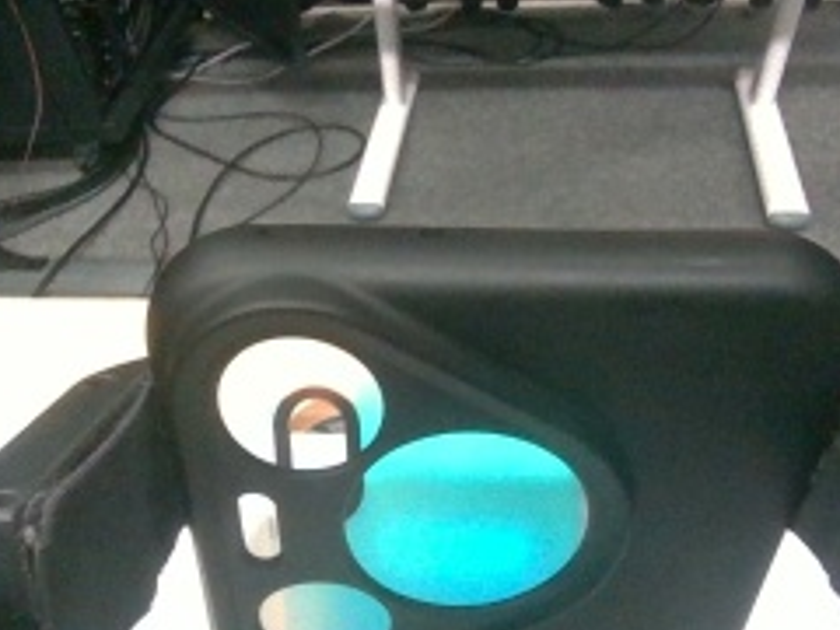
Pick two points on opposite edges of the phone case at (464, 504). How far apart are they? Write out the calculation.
Actual size ≈ 7.1 cm
Endpoints: (190, 504), (799, 504)
Apparent size = 799 - 190 = 609 px
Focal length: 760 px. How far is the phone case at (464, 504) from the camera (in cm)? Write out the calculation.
Distance = focal length · actual size / apparent size = 760 · 7.1 / 609 = 8.9 cm
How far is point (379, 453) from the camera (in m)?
0.085
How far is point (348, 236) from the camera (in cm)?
8.1
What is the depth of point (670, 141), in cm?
152.4
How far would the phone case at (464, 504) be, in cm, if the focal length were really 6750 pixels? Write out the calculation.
Distance = focal length · actual size / apparent size = 6750 · 7.1 / 609 = 78.7 cm
